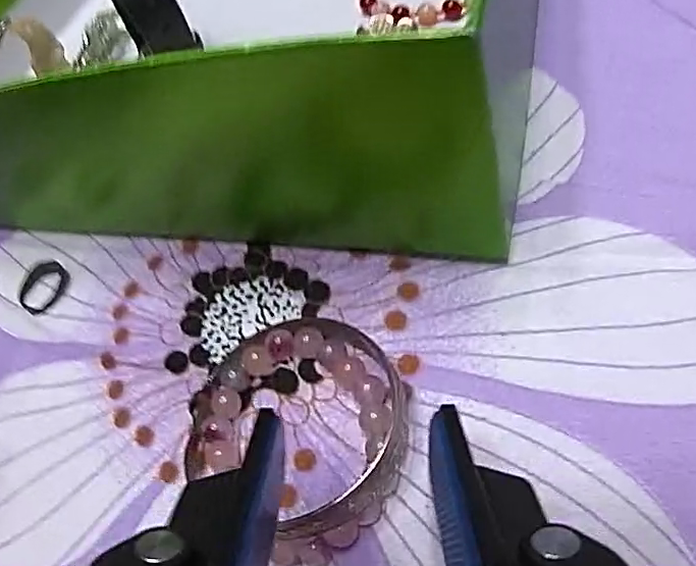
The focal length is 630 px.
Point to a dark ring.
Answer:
(44, 286)

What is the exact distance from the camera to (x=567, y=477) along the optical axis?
0.435 ft

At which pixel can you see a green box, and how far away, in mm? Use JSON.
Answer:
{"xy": [207, 175], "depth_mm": 168}

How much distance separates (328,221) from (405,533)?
0.085m

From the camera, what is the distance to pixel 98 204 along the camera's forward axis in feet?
0.650

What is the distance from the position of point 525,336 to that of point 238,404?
0.077 metres

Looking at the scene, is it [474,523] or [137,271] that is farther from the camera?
[137,271]

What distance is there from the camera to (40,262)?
22.0cm

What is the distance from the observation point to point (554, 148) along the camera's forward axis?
0.185m

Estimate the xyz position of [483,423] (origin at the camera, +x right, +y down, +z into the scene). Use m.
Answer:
(0.032, 0.034, 0.146)

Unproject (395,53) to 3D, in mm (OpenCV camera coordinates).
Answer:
(9, -44, 115)

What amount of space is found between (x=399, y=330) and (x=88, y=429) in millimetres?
98

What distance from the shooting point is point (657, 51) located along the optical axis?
19.6 centimetres

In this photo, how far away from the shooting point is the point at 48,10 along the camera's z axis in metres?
0.316

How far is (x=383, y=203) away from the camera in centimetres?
15.9

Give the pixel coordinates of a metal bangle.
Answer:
(319, 410)

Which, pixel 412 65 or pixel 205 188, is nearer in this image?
pixel 412 65

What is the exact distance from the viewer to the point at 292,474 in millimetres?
152

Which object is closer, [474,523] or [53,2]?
[474,523]

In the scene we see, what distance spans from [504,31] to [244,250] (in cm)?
10.4
